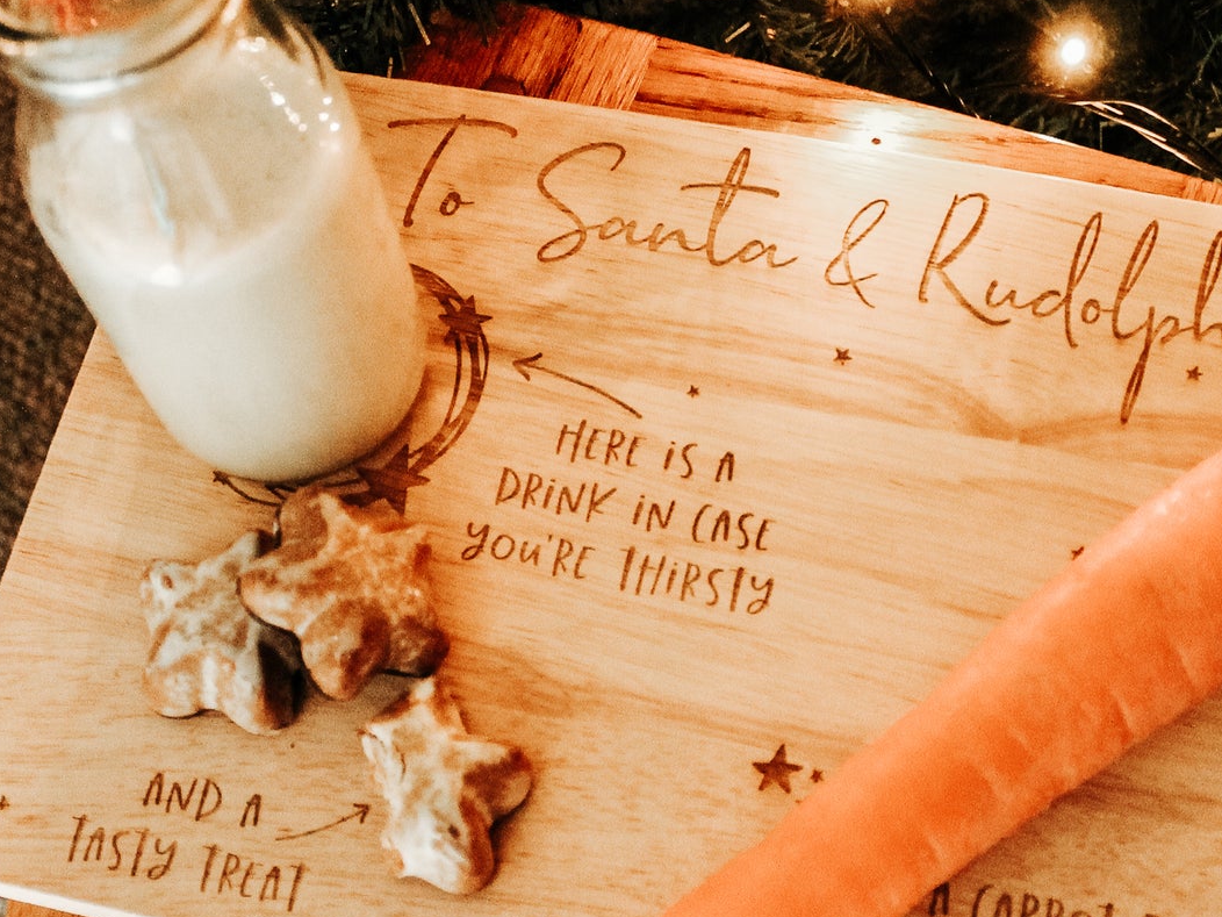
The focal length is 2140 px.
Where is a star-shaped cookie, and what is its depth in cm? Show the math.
Position in the image: (441, 788)
Edges: (411, 687), (471, 893)
Span in the image = sqrt((471 - 411)^2 + (893 - 687)^2) = 215 px
True span ≈ 4.1 cm
Distance = focal length * true span / span in the image = 2140 * 4.1 / 215 = 40.8 cm
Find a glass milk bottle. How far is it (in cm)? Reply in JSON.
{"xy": [194, 157], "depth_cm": 36.9}
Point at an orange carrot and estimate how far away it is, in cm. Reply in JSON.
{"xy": [1041, 710], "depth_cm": 40.9}
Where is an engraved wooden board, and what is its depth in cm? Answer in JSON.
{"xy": [802, 610], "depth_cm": 42.7}
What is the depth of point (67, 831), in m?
0.424
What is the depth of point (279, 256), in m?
0.383
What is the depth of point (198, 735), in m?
0.427
